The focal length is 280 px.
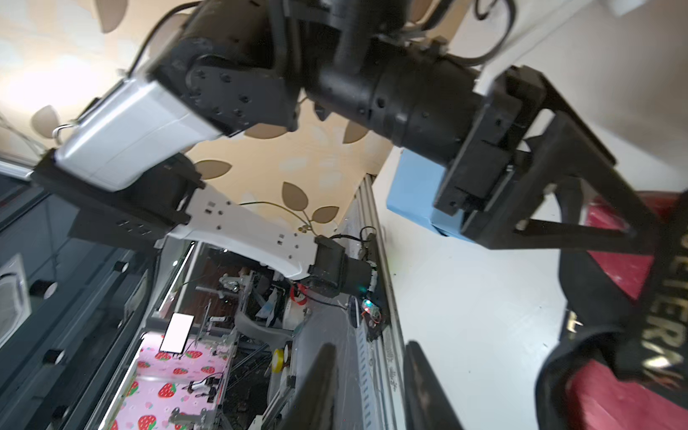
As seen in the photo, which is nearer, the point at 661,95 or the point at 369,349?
the point at 661,95

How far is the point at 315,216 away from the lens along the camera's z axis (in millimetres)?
910

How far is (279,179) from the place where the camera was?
0.82 m

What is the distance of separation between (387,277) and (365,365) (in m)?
0.15

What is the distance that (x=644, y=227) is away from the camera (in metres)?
0.12

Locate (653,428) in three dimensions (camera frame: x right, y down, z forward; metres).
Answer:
(0.150, 0.097, 0.131)

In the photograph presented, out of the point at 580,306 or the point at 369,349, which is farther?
the point at 369,349

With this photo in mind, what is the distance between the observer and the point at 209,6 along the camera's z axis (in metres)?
0.18

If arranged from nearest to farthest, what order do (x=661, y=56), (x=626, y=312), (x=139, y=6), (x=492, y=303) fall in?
(x=626, y=312) → (x=661, y=56) → (x=492, y=303) → (x=139, y=6)

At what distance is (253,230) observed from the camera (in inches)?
17.28

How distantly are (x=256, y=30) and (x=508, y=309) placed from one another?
0.990 ft

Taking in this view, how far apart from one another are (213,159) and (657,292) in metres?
0.84

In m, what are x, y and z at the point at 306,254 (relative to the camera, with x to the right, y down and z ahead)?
(-0.060, 0.059, 0.482)

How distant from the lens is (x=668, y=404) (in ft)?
0.41

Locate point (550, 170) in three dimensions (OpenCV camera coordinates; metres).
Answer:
(0.095, -0.019, 0.122)

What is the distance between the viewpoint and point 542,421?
0.576 feet

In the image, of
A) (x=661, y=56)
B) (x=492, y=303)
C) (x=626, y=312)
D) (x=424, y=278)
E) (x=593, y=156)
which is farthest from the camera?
(x=424, y=278)

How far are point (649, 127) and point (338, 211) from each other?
0.75 meters

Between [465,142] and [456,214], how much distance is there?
50mm

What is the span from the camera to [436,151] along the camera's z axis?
16.7 centimetres

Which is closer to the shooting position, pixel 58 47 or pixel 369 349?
pixel 369 349

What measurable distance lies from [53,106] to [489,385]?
38.91 inches

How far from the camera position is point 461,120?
15.2 centimetres
